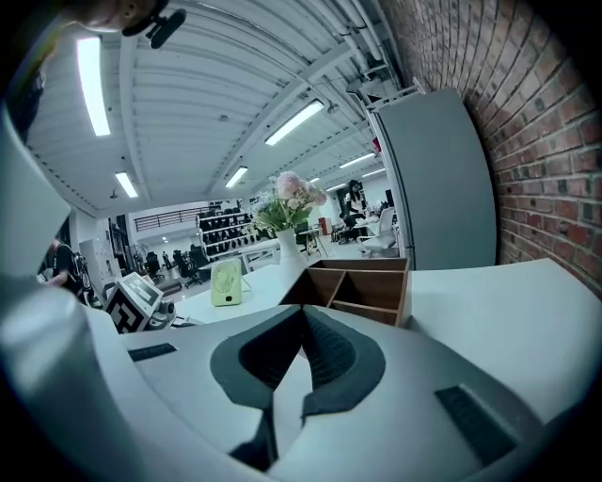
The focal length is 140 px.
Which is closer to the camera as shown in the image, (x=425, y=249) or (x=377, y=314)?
(x=377, y=314)

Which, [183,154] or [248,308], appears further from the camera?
[183,154]

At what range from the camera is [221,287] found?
45.8 cm

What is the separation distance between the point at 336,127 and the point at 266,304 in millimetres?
3572

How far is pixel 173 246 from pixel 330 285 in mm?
5318

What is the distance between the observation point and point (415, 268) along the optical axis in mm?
699

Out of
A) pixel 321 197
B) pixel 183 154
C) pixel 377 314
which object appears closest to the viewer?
pixel 377 314

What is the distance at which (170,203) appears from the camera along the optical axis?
3.445 meters

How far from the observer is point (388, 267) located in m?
0.219

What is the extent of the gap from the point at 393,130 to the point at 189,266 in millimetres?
5160

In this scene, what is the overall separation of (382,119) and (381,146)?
6.58 inches

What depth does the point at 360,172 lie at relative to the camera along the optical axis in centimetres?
434.8

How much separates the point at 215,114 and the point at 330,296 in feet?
8.911

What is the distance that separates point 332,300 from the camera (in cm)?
19.4

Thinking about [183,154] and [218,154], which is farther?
[218,154]

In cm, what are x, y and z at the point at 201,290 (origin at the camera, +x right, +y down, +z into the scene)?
(-250.4, 134.3, 298.5)

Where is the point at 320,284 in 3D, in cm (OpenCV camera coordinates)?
(3.5, 9.8, 27.9)

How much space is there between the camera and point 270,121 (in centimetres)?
209.0

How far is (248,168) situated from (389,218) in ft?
12.053

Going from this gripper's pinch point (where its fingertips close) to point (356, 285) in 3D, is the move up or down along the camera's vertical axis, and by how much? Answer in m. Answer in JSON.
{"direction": "down", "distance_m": 0.029}

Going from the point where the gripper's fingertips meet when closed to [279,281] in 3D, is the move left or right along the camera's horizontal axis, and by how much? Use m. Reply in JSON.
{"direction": "left", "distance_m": 0.089}

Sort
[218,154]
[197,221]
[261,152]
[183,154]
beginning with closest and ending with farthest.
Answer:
[183,154], [218,154], [261,152], [197,221]

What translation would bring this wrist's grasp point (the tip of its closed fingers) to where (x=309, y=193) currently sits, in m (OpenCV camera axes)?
(0.025, -0.163, 0.251)

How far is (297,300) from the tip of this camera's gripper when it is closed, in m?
0.175

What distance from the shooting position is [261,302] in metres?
0.418

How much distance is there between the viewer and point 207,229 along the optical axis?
402.5 centimetres

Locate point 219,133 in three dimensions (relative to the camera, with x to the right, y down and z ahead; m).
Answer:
(-1.475, -1.827, 1.996)
